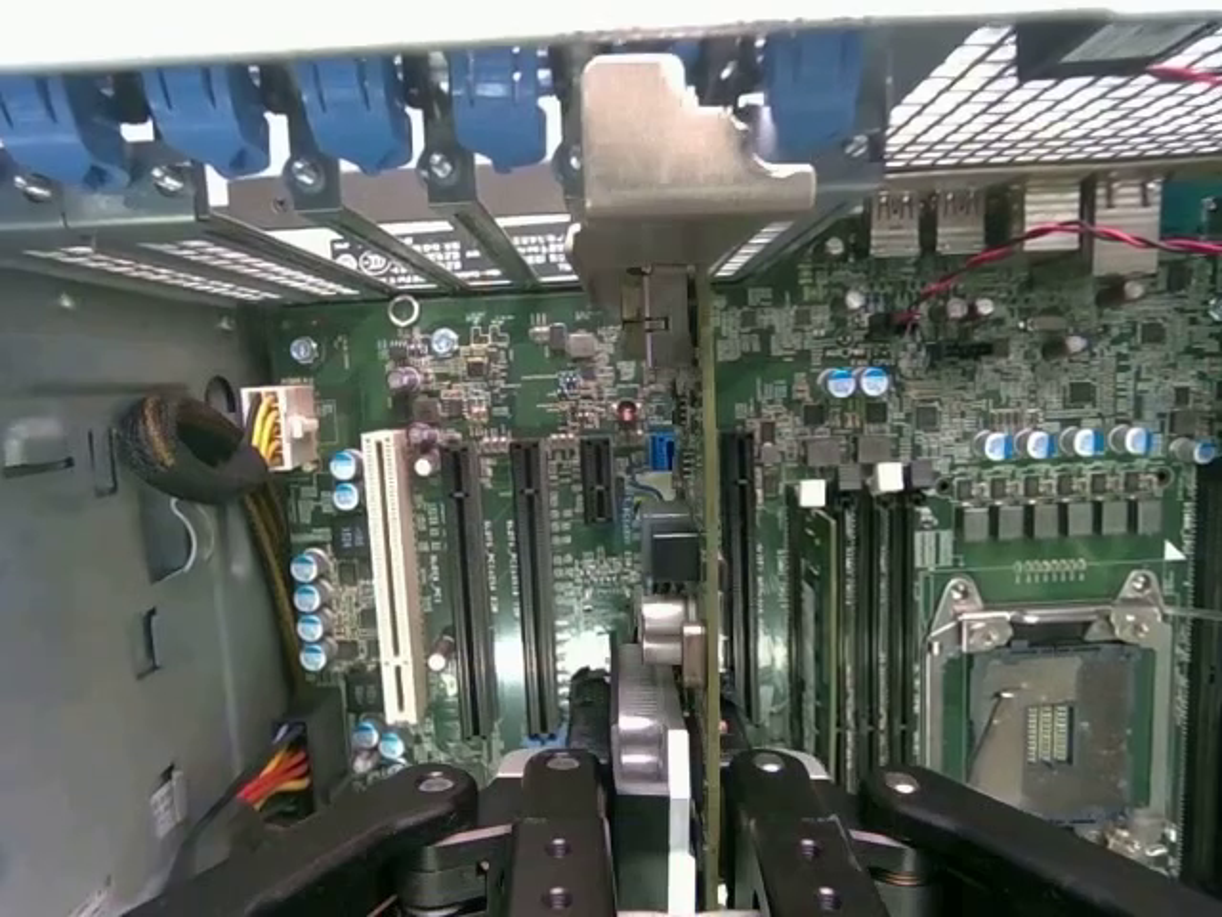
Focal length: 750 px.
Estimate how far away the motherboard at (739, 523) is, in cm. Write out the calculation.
Actual size ≈ 27.6 cm
Endpoints: (288, 483), (1195, 565)
Size in pixels = √((1195 - 288)² + (565 - 483)²) = 911 px
Distance from the camera = focal length × actual size / size in pixels = 750 × 27.6 / 911 = 22.7 cm
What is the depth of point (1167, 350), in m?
0.220
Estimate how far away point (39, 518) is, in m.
0.141
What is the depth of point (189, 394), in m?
0.192
